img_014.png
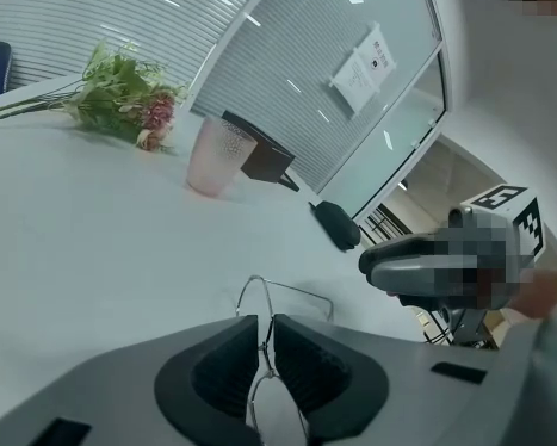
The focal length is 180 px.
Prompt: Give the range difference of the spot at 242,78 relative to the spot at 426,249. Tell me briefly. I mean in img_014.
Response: My estimate is 47.6 cm.

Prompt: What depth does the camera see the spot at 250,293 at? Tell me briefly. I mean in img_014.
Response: Approximately 16.4 cm.

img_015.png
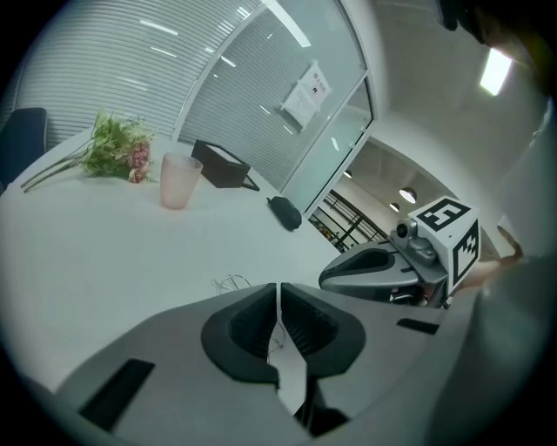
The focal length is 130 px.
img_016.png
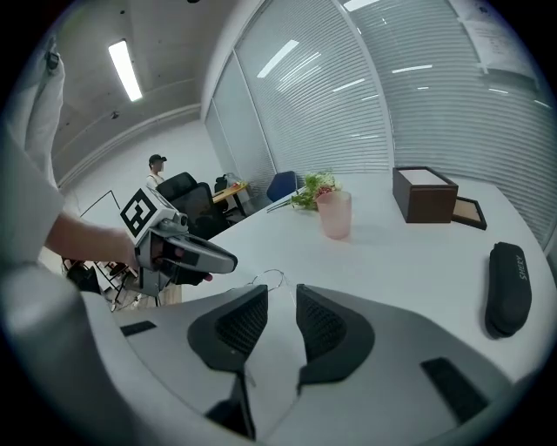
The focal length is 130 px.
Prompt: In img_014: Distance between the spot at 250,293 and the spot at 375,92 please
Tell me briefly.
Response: Estimated: 139.4 cm.

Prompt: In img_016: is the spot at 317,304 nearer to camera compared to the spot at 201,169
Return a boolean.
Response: true

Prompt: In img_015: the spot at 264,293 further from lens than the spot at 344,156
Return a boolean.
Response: false

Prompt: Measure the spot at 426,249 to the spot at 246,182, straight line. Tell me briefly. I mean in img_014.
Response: I get 33.5 cm.

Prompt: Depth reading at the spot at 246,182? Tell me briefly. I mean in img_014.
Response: Roughly 38.0 cm.

